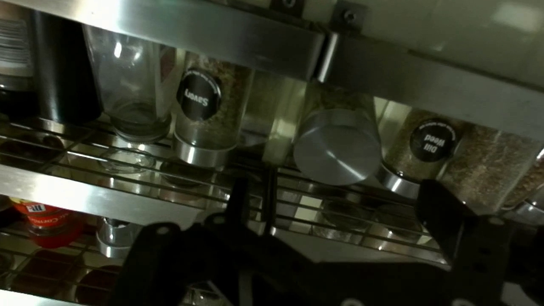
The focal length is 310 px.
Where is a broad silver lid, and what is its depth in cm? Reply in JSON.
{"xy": [337, 152], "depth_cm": 15.3}
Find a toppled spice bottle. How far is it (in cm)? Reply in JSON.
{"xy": [216, 81], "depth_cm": 17.4}
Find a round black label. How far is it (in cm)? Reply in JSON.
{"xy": [199, 90], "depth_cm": 17.8}
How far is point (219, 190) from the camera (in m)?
0.246
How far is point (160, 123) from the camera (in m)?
0.228
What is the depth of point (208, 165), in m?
0.201
